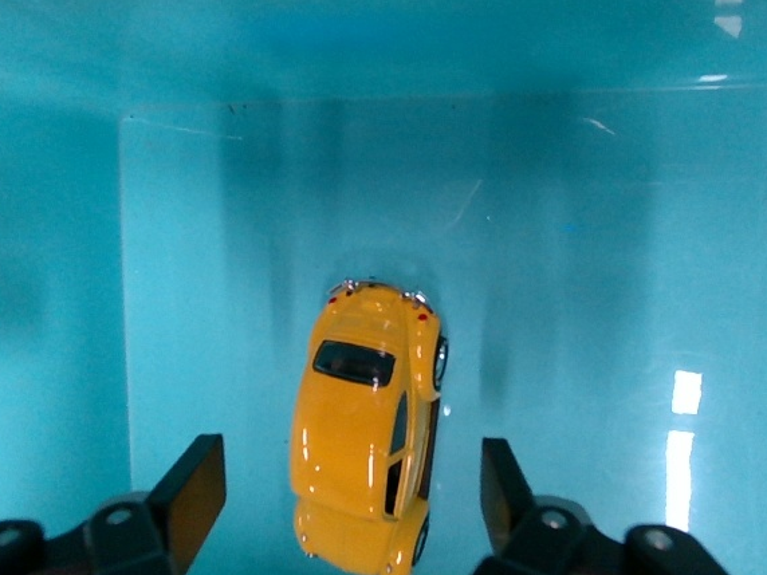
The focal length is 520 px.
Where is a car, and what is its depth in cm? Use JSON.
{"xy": [362, 445], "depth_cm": 15.9}
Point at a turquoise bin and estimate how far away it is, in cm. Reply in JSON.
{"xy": [558, 138], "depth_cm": 16.6}
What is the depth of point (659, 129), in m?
0.156
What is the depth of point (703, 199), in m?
0.154
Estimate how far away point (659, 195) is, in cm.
15.8
